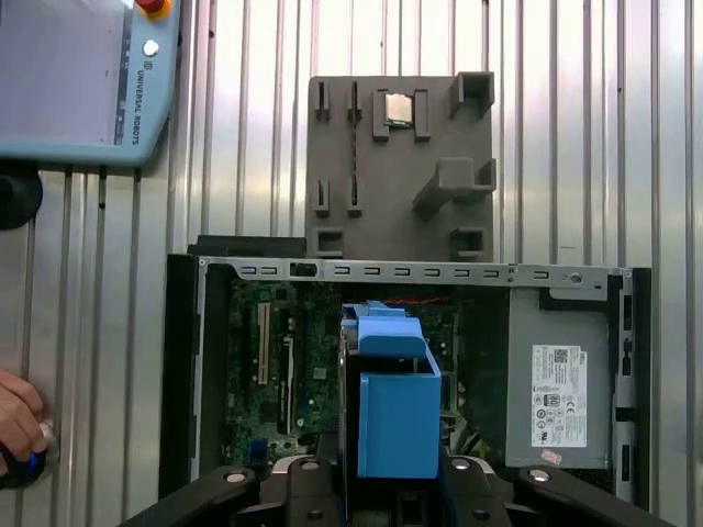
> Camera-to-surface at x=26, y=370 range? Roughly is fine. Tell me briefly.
49 centimeters from the camera.
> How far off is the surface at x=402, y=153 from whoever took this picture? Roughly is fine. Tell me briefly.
Looks like 49 centimeters.
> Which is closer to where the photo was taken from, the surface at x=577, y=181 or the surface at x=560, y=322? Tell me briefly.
Should be the surface at x=560, y=322.
